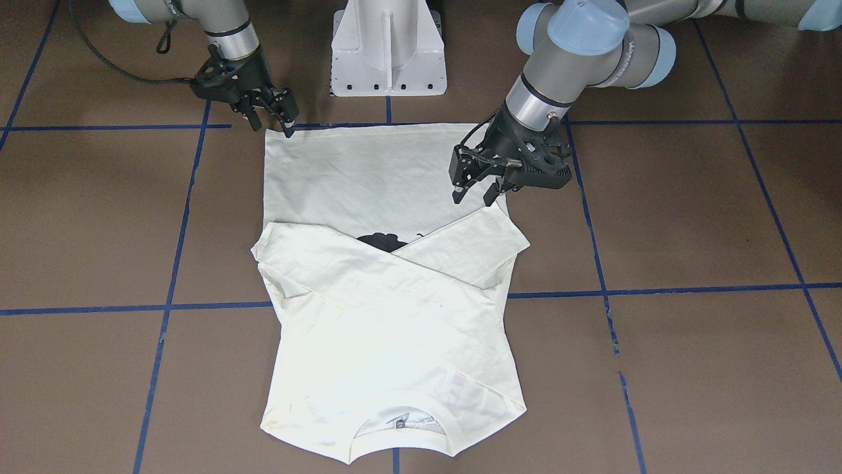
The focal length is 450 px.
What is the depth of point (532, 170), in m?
0.55
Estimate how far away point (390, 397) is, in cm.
76.0
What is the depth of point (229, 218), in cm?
88.5
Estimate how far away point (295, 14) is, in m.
1.13
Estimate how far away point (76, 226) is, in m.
0.87
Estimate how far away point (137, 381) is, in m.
0.76
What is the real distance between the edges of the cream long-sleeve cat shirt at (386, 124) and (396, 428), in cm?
61.2
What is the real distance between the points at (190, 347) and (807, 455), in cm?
105.5
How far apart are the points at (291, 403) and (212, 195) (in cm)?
44.4
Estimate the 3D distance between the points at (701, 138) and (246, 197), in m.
1.00
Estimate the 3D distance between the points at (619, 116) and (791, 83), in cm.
47.7
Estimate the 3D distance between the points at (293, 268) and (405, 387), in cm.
29.9
